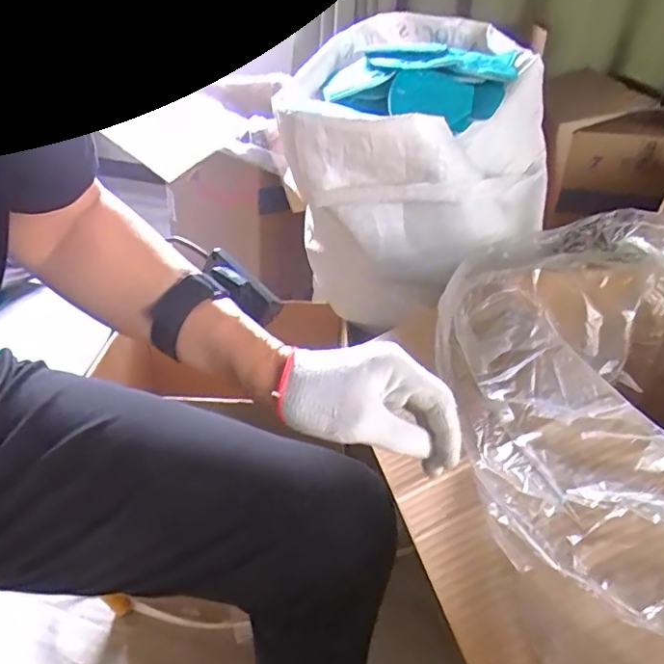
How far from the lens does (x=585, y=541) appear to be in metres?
0.356

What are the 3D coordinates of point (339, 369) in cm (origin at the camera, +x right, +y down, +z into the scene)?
(0.5, 2.5, 37.1)

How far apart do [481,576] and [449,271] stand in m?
0.446

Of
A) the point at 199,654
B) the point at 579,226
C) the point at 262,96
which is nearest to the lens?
the point at 579,226

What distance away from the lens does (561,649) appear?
1.025 feet

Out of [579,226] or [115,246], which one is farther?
[579,226]

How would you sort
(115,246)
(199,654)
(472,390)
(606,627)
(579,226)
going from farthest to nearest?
(199,654)
(579,226)
(472,390)
(115,246)
(606,627)

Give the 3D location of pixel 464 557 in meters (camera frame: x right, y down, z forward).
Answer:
(0.089, 0.152, 0.377)

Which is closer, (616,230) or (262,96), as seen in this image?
(616,230)

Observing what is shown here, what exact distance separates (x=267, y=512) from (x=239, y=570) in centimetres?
5.3

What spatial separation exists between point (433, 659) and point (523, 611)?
1.681ft

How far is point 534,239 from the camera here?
725 millimetres

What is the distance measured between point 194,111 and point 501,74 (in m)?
0.658

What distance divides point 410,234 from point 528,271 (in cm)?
16.7

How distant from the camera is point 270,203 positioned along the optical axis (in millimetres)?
1249

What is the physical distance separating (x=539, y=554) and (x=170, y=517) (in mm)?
277

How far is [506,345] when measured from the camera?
499 millimetres

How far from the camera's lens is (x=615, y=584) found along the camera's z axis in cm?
33.5

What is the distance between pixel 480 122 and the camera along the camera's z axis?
2.361 ft

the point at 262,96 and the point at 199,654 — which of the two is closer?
the point at 199,654

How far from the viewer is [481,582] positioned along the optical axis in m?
0.361

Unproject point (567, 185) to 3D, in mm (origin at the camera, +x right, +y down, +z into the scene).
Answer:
(599, -373, 1435)

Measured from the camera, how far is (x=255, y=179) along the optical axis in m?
1.254
